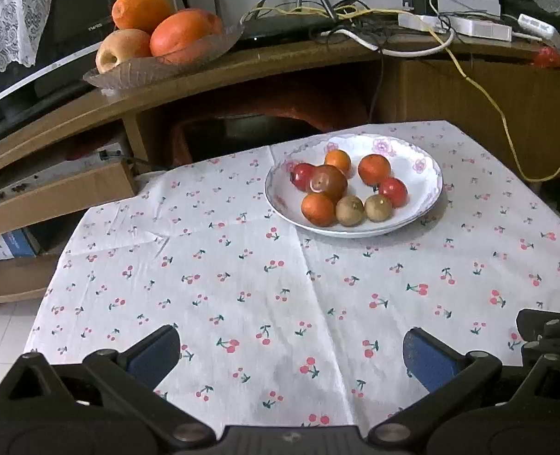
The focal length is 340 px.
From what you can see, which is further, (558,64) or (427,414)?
(558,64)

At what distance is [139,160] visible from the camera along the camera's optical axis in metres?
0.481

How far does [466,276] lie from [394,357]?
0.322ft

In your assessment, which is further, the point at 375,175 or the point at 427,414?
the point at 375,175

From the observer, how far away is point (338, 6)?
0.569m

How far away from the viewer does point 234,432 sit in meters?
0.056

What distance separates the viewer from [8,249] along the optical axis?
0.623 meters

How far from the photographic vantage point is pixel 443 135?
17.34 inches

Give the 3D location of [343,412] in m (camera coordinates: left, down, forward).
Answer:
(-0.040, 0.117, 0.194)

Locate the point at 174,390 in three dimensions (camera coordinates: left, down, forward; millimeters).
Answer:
(78, 119, 224)

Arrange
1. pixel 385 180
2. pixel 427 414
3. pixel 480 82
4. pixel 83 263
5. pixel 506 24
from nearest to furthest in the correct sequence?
pixel 427 414
pixel 385 180
pixel 83 263
pixel 480 82
pixel 506 24

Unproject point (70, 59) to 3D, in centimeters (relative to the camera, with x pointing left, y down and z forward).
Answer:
(41.6, -34.0, 52.9)

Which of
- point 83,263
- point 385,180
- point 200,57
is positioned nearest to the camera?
point 385,180

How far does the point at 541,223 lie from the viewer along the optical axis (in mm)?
277

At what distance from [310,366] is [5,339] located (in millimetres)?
818

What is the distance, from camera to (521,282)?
23.4 centimetres

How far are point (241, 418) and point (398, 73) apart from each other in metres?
0.499

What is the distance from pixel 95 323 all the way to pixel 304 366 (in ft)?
0.666

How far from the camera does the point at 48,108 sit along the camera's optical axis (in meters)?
0.538

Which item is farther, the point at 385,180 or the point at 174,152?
the point at 174,152

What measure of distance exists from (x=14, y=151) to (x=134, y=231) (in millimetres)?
246

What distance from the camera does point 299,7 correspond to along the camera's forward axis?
22.83 inches

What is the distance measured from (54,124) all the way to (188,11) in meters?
0.248
